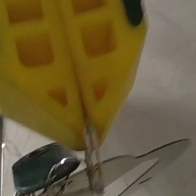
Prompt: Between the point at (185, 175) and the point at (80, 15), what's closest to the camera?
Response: The point at (80, 15).

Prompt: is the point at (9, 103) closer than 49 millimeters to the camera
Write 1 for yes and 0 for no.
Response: 0

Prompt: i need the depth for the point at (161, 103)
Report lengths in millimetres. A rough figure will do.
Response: Around 541 millimeters.

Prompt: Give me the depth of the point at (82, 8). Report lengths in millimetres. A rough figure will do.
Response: Around 116 millimeters.

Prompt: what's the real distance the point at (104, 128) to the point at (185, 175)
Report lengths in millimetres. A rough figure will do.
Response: Around 402 millimeters.

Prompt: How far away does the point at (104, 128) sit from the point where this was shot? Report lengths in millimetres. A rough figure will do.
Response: Around 111 millimeters.

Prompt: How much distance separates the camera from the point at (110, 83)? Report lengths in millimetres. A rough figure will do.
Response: Around 111 millimeters.

